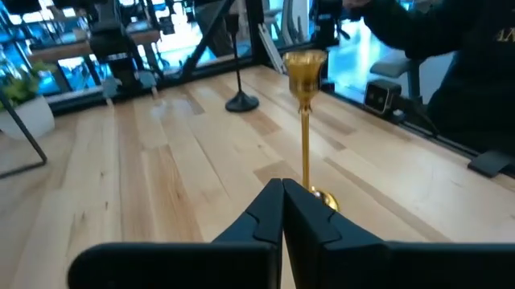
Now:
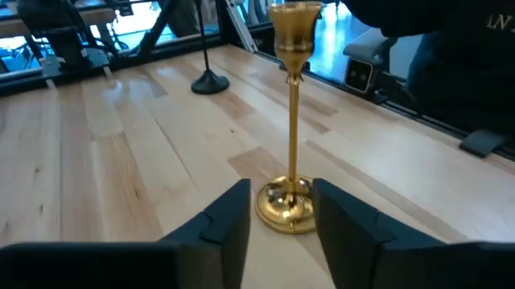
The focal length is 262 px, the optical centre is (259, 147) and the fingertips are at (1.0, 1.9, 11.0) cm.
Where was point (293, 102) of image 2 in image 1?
[304, 128]
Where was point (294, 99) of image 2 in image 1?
[305, 125]
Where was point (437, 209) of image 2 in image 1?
[439, 222]
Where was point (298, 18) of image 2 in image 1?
[306, 68]
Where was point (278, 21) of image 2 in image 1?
[292, 70]
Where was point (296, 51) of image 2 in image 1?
[306, 90]
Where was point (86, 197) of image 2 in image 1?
[139, 197]
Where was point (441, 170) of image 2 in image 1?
[447, 188]
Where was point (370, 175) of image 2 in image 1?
[379, 190]
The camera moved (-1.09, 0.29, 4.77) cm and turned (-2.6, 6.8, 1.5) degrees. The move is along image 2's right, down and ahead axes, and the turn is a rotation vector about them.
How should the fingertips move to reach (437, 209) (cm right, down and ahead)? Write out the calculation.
Match in image 1: (439, 222)
Lens distortion: small
Without the rotation = (439, 222) rotated by (2.6, -6.8, -1.5) degrees = (396, 201)
Parallax in x = 396 - 437 = -41 px
Pixels from centre = 396 - 259 = 137 px
Depth = (focal length * move right - pixels from centre * move ahead) / parallax = (262 * (-1.09) - 137 * 4.77) / (-41) = (-285.58 - 653.49) / (-41) = -939.07 / (-41) = 22.9 cm
Right of the camera ≈ 15.8 cm
Down from the camera ≈ 5.5 cm
Offset = (right, down, depth) - fingertips = (15.8, 5.5, 22.9) - (1.0, 1.9, 11.0) = (14.8, 3.6, 11.9) cm
Between the fingers? no
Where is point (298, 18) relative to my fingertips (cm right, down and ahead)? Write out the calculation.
Match in image 1: (306, 68)
Lens distortion: small
Without the rotation = (306, 68) rotated by (2.6, -6.8, -1.5) degrees = (273, 55)
Parallax in y = 55 - 18 = 37 px
Pixels from centre = 55 - 147 = -92 px
Depth = (focal length * move down - pixels from centre * move ahead) / parallax = (262 * 0.29 - (-92) * 4.77) / 37 = (75.98 - (-438.84)) / 37 = 514.82 / 37 = 13.9 cm
Right of the camera = (x - centre x) * depth / focal length = (298 - 259) * 13.9 / 262 = 2.1 cm
Down from the camera = (y - centre y) * depth / focal length = (18 - 147) * 13.9 / 262 = -6.8 cm
Offset = (right, down, depth) - fingertips = (2.1, -6.8, 13.9) - (1.0, 1.9, 11.0) = (1.1, -8.7, 2.9) cm
Between the fingers? no
